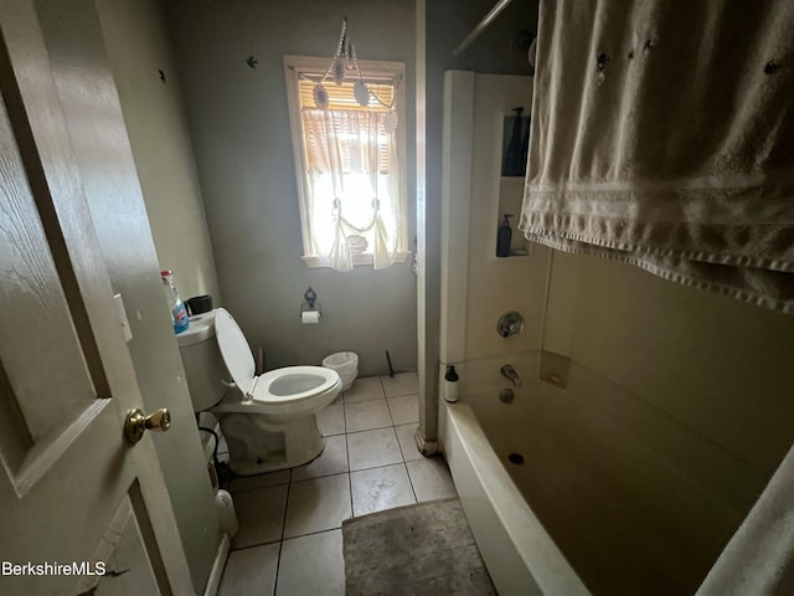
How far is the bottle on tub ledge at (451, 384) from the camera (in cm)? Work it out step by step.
Edge pixels: (451, 365), (451, 403)
Physical span ≈ 18.9 cm
Apparent span = 403 - 365 = 38 px
Focal length ≈ 300 px
Distance = focal length * physical span / apparent span = 300 * 18.9 / 38 = 149.2 cm
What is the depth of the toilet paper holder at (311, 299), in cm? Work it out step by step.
Edge pixels: (308, 286), (321, 316)
Physical span ≈ 24.2 cm
Apparent span = sqrt((321 - 308)^2 + (316 - 286)^2) = 33 px
Distance = focal length * physical span / apparent span = 300 * 24.2 / 33 = 220.0 cm
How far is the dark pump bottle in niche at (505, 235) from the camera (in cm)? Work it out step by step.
Edge pixels: (506, 213), (503, 257)
Physical span ≈ 20.3 cm
Apparent span = sqrt((506 - 503)^2 + (257 - 213)^2) = 44 px
Distance = focal length * physical span / apparent span = 300 * 20.3 / 44 = 138.4 cm
